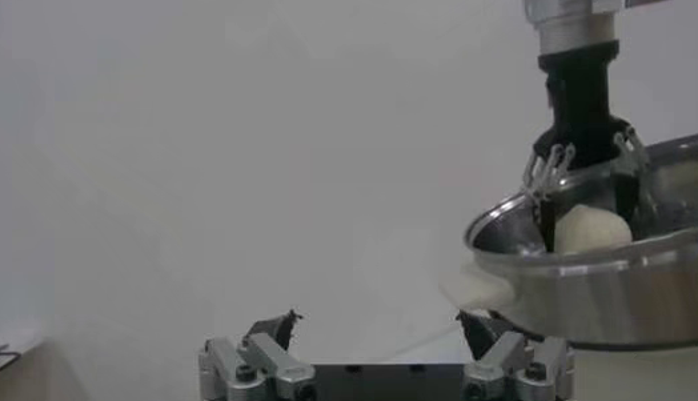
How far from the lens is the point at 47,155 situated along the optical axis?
65.9 cm

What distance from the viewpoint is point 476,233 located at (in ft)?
1.42

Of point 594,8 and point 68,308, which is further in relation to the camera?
point 68,308

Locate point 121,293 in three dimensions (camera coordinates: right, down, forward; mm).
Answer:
(-361, 148, 691)

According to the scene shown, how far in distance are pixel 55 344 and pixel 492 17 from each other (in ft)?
2.82

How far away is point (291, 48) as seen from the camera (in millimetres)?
666

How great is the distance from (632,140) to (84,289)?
2.499ft

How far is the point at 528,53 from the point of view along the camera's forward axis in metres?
0.69

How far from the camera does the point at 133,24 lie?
0.65 meters

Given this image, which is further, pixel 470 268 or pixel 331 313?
pixel 331 313

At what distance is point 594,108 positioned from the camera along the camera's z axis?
38.7 centimetres

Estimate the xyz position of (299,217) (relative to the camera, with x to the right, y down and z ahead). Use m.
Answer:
(-0.079, 0.028, 0.696)

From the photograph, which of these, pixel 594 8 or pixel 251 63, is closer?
pixel 594 8

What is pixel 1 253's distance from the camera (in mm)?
672

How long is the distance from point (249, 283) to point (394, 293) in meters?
0.24

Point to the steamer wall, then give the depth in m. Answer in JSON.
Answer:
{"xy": [673, 293], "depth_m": 0.267}

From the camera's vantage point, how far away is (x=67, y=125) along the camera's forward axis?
0.66 metres

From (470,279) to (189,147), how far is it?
1.574ft
